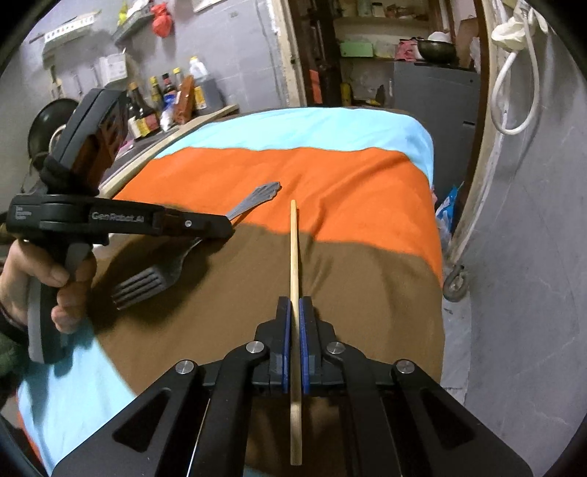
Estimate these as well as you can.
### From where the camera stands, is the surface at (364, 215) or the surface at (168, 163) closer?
the surface at (364, 215)

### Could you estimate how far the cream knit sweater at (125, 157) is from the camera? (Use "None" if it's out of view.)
None

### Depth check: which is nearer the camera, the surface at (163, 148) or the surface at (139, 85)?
the surface at (163, 148)

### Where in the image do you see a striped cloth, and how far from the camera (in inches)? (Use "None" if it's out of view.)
(348, 183), 8.5 in

